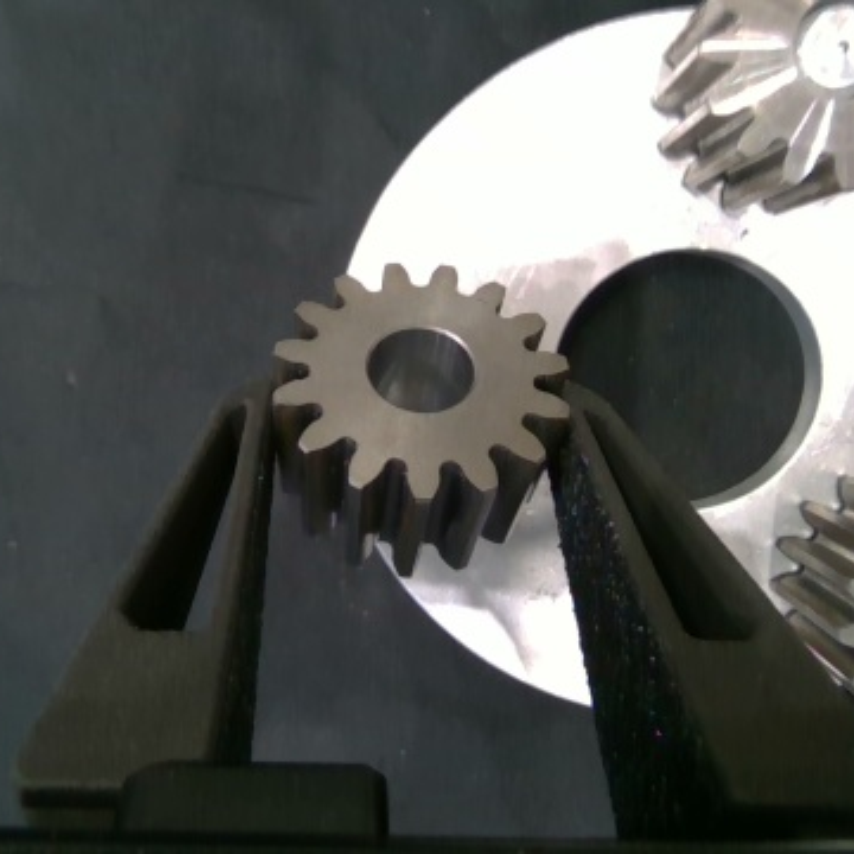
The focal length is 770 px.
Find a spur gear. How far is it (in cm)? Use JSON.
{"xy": [404, 425], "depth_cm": 10.5}
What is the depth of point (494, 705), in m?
0.170
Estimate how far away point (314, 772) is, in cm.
6.2
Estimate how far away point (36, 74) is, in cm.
16.3
